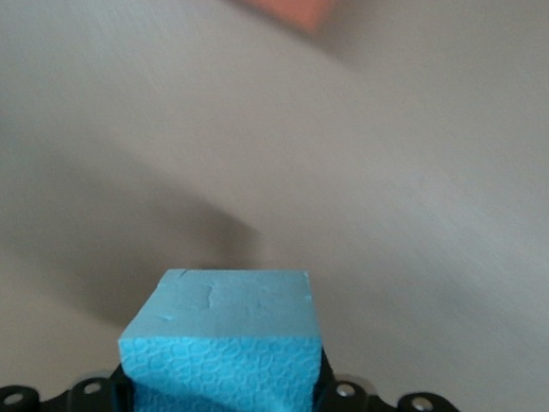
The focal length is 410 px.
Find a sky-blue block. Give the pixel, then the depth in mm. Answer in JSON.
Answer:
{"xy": [222, 354], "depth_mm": 114}

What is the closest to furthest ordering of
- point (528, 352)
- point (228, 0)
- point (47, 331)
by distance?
point (228, 0) → point (47, 331) → point (528, 352)

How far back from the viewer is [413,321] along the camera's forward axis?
0.227 meters

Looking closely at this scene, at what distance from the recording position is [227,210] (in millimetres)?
208

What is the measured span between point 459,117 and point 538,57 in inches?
1.84

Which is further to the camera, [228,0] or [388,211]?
[388,211]

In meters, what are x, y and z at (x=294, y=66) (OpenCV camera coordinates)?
(0.010, -0.067, 0.197)

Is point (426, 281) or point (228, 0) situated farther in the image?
point (426, 281)

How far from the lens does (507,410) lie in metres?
0.243

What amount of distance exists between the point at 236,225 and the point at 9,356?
0.468 feet

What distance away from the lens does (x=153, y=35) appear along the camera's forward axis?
0.190m

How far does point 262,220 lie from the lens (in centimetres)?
21.0

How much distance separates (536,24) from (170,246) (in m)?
0.210

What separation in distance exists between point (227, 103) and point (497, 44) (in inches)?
5.26

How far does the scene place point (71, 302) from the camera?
0.211m

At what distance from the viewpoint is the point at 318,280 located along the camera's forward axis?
0.718ft

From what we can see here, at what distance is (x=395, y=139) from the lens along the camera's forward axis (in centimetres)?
20.8

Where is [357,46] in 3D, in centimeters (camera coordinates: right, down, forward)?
(3.9, -7.6, 19.8)
